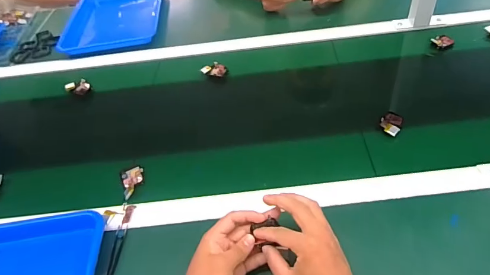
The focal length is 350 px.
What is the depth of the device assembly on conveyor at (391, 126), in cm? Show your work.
Edges: (380, 119), (401, 128)
Physical span ≈ 4.2 cm
Span in the image = √((401 − 380)² + (128 − 119)²) = 23 px
Depth = focal length × physical span ÷ span in the image = 350 × 4.2 ÷ 23 = 63.9 cm
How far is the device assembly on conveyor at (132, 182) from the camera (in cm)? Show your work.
Edges: (127, 169), (127, 201)
Physical span ≈ 5.4 cm
Span in the image = 201 − 169 = 32 px
Depth = focal length × physical span ÷ span in the image = 350 × 5.4 ÷ 32 = 59.1 cm
